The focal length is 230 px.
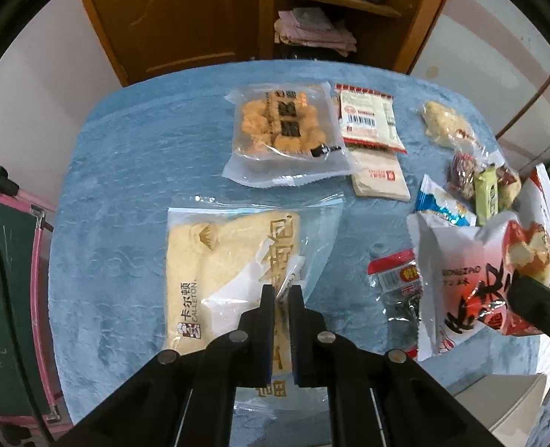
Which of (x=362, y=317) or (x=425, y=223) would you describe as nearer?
(x=425, y=223)

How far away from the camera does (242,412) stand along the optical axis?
128 millimetres

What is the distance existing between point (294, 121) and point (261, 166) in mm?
49

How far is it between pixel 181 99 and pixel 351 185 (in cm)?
21.2

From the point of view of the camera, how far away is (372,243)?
17.4 centimetres

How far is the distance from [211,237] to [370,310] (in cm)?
12.9

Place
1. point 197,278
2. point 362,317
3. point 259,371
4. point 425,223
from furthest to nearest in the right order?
point 362,317, point 197,278, point 425,223, point 259,371

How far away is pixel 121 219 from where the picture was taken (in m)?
0.176

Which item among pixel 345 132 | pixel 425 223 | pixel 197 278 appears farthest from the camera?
pixel 345 132

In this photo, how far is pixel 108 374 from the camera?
0.129 metres

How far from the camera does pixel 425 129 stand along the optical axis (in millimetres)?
223

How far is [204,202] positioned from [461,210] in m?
0.239

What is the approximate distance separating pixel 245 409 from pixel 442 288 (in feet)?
0.516

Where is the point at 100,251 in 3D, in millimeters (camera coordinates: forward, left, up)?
(165, 161, -24)

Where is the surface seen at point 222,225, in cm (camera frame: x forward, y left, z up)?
(14.8, 3.5, -0.1)

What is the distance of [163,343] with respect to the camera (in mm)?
144

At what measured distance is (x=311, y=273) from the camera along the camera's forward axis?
148 mm

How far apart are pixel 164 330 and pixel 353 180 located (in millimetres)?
195

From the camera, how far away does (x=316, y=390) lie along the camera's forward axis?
13.4cm

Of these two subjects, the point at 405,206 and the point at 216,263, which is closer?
the point at 216,263

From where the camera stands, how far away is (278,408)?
0.130m

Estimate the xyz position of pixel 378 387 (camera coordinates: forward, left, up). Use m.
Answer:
(0.058, -0.036, -0.057)

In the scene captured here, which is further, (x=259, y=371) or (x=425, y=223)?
(x=425, y=223)
